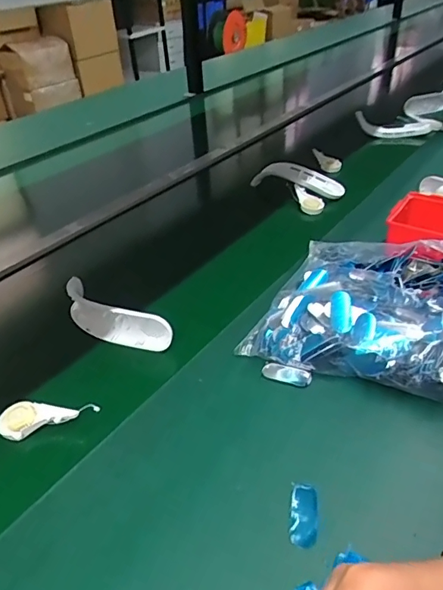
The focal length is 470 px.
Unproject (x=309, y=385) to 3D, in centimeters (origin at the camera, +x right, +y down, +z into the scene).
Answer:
(10.4, 10.6, 55.1)

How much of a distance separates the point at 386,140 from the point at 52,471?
108.0 centimetres

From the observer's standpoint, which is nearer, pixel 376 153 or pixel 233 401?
pixel 233 401

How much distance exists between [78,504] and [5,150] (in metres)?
1.90

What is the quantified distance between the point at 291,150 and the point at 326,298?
2141mm

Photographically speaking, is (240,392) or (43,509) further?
(240,392)

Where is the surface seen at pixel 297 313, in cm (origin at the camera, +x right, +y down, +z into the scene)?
(9.3, 2.2, 57.3)

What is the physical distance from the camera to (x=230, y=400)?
0.55m

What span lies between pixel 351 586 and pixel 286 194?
0.87 metres

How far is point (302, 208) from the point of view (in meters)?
0.91

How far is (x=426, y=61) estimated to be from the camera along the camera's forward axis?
7.385 feet

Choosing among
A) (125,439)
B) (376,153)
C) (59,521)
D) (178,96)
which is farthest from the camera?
(178,96)

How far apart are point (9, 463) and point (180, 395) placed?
0.20 meters

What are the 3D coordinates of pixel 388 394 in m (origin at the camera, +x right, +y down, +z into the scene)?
(0.187, 0.112, 0.525)

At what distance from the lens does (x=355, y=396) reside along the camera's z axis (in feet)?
1.76

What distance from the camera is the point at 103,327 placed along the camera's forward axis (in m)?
0.65

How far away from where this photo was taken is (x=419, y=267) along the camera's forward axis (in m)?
0.69

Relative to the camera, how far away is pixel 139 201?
41.85 inches

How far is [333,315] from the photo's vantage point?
0.56 m

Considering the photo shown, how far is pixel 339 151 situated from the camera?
2.48 metres

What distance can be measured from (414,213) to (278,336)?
14.52 inches

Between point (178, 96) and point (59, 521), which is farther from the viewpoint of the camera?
point (178, 96)

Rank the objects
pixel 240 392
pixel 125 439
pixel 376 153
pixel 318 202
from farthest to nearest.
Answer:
pixel 376 153 → pixel 318 202 → pixel 240 392 → pixel 125 439
